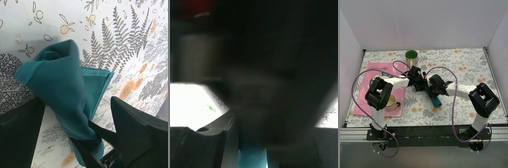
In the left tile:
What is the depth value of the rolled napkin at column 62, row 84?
4.3 inches
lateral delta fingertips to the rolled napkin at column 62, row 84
Left 0.4 inches
